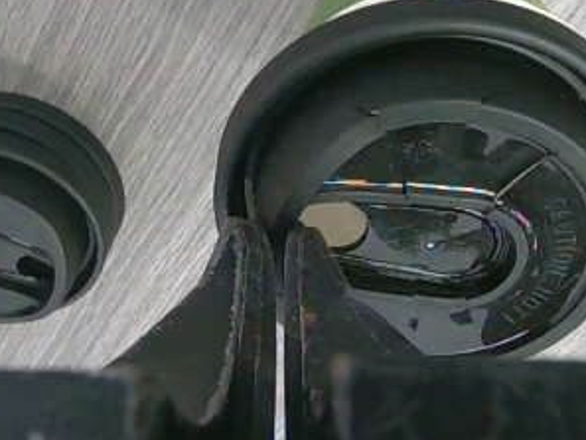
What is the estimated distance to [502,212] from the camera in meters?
0.151

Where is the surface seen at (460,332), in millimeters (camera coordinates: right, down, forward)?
(37, 24, 175)

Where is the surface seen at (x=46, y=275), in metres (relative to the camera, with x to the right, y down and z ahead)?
(-0.095, 0.021, 0.302)

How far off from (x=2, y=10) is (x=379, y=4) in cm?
18.5

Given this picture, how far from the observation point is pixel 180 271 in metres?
0.344

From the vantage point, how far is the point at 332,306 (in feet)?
0.326

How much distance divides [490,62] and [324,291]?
6.1 centimetres

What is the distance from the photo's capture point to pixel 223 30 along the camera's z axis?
274 mm

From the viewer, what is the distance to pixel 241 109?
15.3 centimetres

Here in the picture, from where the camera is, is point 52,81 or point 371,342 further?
point 52,81

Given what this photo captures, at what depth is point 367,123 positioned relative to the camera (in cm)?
13.7

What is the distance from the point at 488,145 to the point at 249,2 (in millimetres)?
148

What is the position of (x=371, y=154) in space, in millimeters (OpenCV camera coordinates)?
(15, -12, 146)

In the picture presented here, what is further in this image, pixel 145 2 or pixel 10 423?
pixel 145 2

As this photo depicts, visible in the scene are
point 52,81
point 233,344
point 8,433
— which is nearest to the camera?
point 8,433

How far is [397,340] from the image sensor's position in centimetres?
8.8

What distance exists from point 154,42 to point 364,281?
0.151 m

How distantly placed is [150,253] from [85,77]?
0.085 m

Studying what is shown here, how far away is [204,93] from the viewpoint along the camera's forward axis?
0.291 metres

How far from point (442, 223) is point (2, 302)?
0.684ft

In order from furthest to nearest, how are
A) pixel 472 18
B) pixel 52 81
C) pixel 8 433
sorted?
pixel 52 81
pixel 472 18
pixel 8 433

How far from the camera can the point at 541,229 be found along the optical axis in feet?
0.508

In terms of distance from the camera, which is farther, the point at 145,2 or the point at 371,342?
the point at 145,2
